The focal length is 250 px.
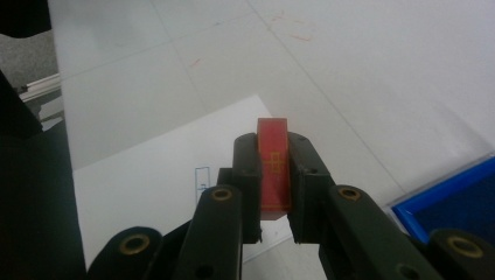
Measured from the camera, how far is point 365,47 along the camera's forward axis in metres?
0.230

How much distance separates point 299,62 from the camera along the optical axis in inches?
8.83

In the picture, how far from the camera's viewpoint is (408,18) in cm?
24.8

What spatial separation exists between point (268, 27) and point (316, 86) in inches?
3.39

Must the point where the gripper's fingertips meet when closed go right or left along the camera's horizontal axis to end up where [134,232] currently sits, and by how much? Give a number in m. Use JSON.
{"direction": "left", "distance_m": 0.036}

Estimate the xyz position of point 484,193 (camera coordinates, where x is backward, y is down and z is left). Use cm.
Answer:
(-14.7, 3.1, -13.9)

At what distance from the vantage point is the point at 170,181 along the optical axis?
0.175 m

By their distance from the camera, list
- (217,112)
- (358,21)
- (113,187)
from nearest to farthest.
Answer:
(113,187), (217,112), (358,21)

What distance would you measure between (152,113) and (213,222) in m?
0.165

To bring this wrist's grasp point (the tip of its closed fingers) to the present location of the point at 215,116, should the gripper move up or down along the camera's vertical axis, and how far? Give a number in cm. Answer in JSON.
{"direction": "up", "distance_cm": 2.8}

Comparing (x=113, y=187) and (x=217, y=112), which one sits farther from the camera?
(x=217, y=112)

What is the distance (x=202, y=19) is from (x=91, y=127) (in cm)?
15.1

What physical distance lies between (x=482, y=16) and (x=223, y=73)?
0.842 ft

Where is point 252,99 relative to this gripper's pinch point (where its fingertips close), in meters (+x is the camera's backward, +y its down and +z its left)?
(-0.093, -0.041, 0.004)

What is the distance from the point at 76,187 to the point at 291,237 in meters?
0.150

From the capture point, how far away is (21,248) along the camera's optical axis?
0.529 ft

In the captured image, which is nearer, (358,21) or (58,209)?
(58,209)

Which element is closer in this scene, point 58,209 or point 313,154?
point 313,154

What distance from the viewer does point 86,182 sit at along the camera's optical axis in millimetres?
177

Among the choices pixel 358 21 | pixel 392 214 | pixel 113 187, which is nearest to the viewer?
pixel 392 214

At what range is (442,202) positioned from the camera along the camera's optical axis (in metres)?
0.145

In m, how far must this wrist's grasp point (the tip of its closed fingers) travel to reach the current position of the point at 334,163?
0.082

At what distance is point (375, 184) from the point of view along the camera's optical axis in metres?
0.167

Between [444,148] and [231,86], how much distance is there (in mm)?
165

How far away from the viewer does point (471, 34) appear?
0.233m

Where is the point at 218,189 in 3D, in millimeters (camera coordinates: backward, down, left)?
(-74, 14, 8)

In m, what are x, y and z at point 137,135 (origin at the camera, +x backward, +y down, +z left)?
(-0.196, -0.004, 0.084)
